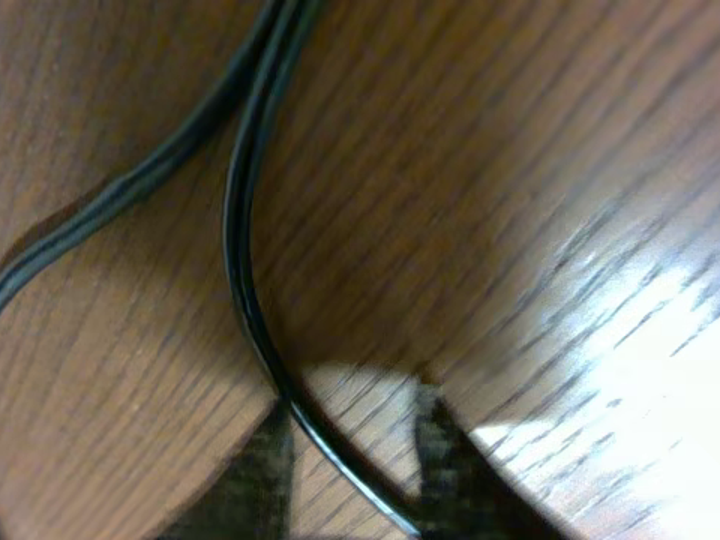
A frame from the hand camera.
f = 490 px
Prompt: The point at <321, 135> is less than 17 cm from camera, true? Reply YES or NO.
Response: YES

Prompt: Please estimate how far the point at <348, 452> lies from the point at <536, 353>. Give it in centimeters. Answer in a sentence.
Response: From the point at <348, 452> to the point at <536, 353> it is 4.4 cm.

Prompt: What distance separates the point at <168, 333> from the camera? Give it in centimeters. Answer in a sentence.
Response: The camera sees the point at <168, 333> at a depth of 10.0 cm.

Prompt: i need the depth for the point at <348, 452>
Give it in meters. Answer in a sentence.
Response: The point at <348, 452> sits 0.104 m from the camera.

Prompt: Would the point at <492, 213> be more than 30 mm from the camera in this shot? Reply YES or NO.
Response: YES

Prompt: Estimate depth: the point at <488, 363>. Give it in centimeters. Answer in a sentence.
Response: The point at <488, 363> has a depth from the camera of 9.0 cm.

